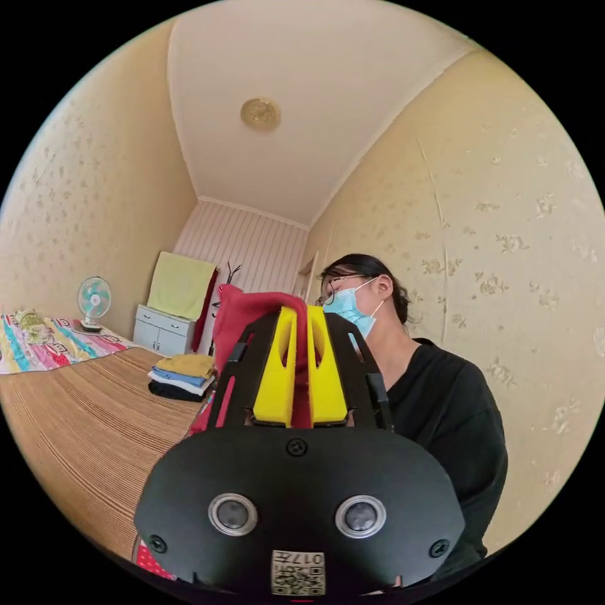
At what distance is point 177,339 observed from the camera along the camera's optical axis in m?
2.412

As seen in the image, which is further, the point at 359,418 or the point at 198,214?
the point at 198,214

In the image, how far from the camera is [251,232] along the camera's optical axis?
3.543m

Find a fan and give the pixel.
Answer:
(93, 301)

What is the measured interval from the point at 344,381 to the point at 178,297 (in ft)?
10.955

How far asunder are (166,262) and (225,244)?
1.274m

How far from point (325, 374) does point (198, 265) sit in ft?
11.099

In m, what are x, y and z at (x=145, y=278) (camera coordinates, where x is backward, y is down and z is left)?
(-2.263, -0.512, 2.677)

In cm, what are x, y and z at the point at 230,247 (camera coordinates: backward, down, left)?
(-339.1, -128.5, 151.3)

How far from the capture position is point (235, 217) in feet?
11.293

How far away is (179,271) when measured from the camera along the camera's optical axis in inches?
103.38

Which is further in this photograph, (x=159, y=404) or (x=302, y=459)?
(x=159, y=404)

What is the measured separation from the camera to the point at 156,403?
0.727 metres

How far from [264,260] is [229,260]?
2.418ft

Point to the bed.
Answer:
(82, 416)

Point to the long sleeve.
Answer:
[242, 315]

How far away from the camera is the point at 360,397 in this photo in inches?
2.65

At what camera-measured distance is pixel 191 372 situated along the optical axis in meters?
1.010

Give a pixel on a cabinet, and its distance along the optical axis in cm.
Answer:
[161,329], 230.4 cm

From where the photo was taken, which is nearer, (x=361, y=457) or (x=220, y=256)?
(x=361, y=457)

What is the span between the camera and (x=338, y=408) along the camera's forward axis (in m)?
0.064
